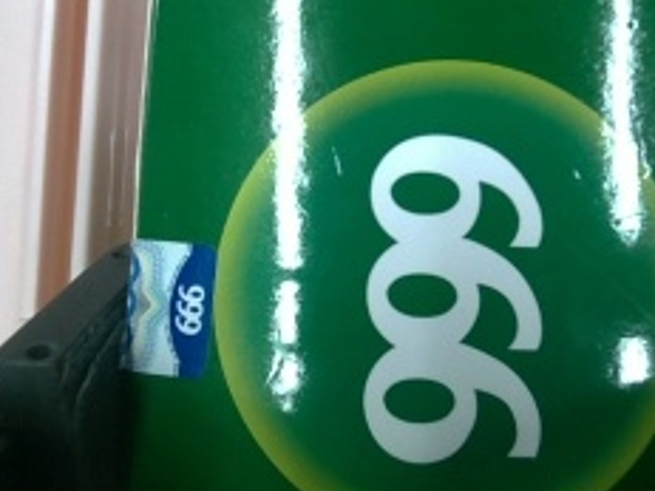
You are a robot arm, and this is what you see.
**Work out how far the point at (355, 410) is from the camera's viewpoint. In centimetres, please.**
7.3 centimeters

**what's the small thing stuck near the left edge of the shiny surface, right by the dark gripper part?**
a security sticker

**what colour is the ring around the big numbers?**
yellowish green

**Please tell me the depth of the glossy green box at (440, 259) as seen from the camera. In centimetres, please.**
7.3 centimeters

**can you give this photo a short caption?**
gripper beside a shiny 999 package

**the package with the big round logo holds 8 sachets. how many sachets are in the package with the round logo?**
it holds 8 sachets.

